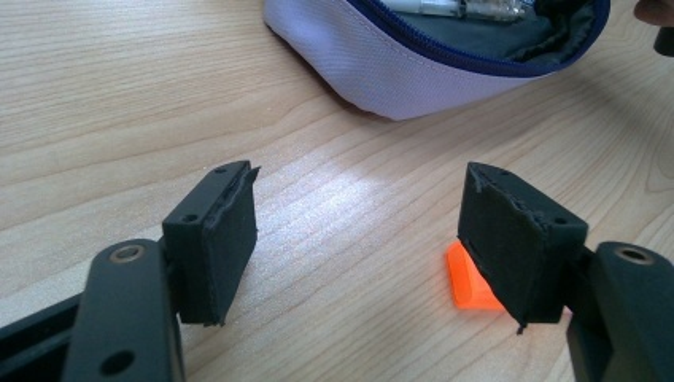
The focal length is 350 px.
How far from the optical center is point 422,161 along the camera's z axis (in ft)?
0.52

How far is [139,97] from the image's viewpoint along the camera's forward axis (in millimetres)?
131

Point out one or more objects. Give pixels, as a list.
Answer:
- pen (453, 7)

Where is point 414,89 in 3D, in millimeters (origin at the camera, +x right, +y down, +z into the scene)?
(32, -41, 141)

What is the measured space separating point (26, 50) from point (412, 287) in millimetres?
166

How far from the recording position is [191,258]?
0.07 meters

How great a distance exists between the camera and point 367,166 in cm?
14.8

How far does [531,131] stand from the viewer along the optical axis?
19.7 cm

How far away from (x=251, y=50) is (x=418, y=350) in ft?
0.47

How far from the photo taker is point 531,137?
0.635 feet

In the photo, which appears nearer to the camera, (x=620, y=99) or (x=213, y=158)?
(x=213, y=158)

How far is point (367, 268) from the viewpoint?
124mm

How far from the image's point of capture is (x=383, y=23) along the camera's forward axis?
0.410ft

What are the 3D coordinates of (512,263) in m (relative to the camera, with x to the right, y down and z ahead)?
(0.040, 0.017, 0.079)

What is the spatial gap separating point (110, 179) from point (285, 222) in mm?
59

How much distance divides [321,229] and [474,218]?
0.06 m

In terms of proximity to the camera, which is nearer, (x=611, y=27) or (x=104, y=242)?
(x=104, y=242)
